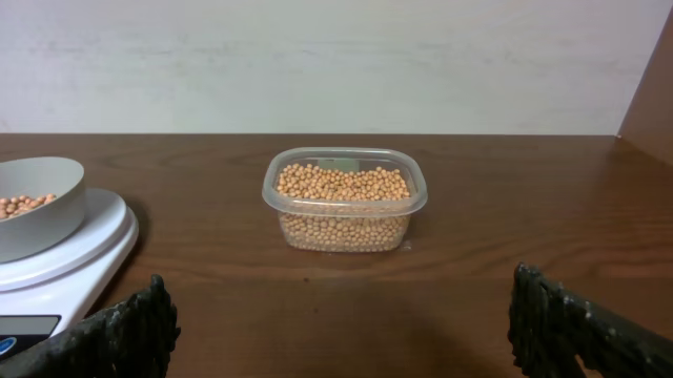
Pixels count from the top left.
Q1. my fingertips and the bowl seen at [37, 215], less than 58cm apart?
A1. yes

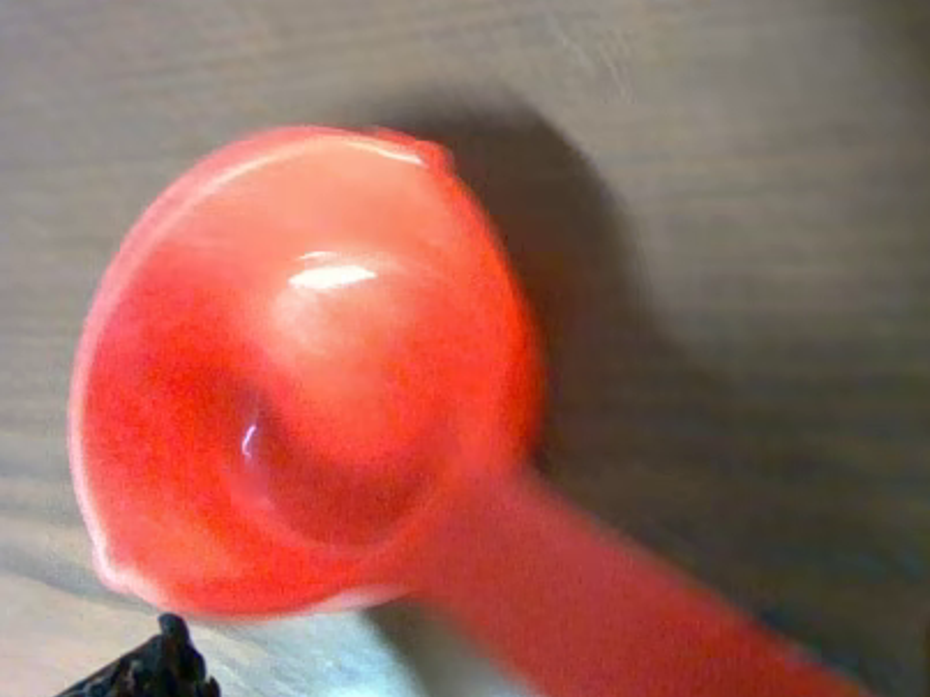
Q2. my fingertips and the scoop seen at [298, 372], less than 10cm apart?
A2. yes

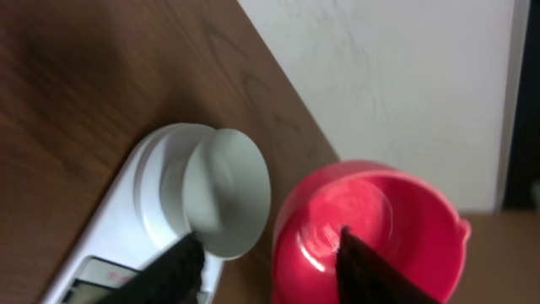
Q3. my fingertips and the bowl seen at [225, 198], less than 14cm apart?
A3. no

